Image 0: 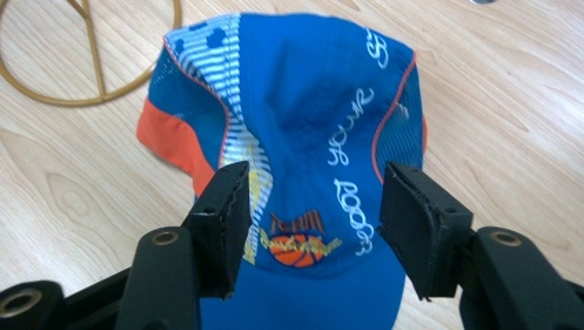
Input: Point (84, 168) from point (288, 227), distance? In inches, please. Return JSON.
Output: {"estimate_in": 6.8}
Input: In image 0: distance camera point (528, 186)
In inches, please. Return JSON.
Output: {"estimate_in": 9.2}
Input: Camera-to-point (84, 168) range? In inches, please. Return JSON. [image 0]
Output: {"estimate_in": 9.0}
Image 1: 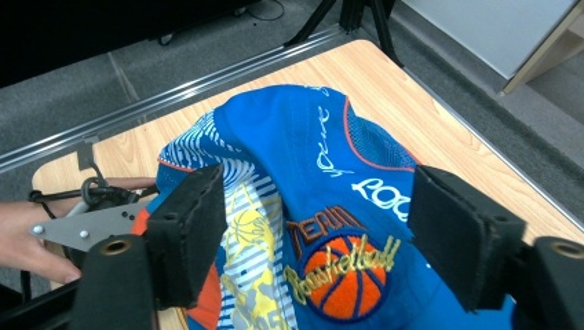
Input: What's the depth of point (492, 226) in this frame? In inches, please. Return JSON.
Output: {"estimate_in": 2.5}
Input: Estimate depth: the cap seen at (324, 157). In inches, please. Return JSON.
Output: {"estimate_in": 6.0}
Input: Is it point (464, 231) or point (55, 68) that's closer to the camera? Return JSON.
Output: {"estimate": "point (464, 231)"}
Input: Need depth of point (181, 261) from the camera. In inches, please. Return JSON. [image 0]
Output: {"estimate_in": 2.4}
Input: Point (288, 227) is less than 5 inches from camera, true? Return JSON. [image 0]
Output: {"estimate": false}
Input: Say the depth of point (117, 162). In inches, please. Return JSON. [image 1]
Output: {"estimate_in": 17.1}
